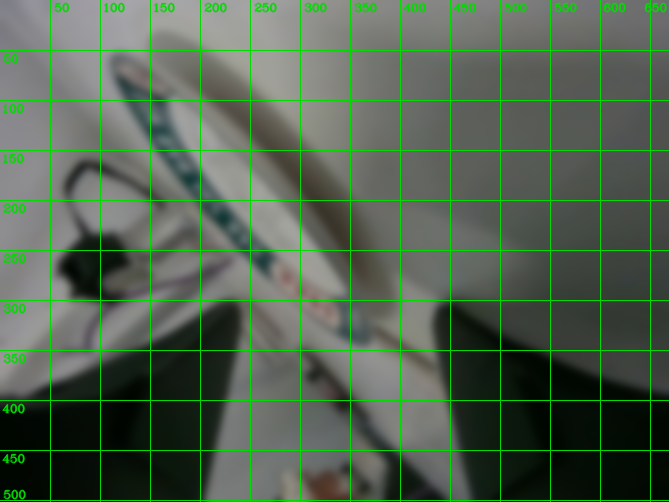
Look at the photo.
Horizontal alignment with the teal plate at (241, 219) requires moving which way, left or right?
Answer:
left
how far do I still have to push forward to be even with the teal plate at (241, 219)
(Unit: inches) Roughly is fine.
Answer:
5
